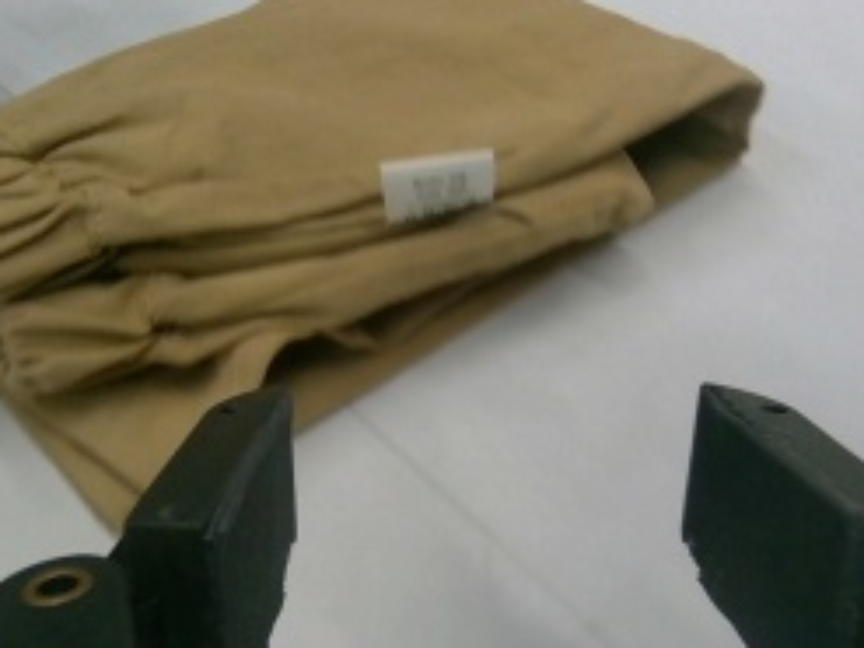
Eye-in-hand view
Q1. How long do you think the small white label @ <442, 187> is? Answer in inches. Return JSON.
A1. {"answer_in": 1.1}

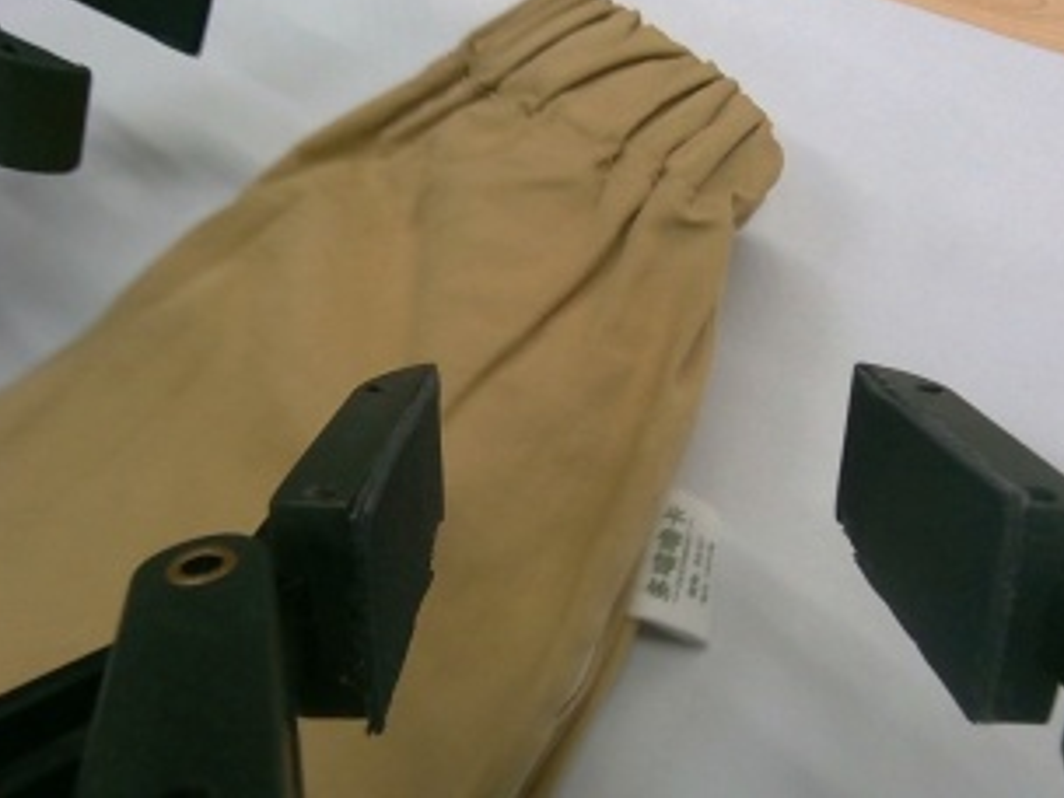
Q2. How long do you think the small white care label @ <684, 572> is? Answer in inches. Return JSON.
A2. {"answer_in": 1.1}

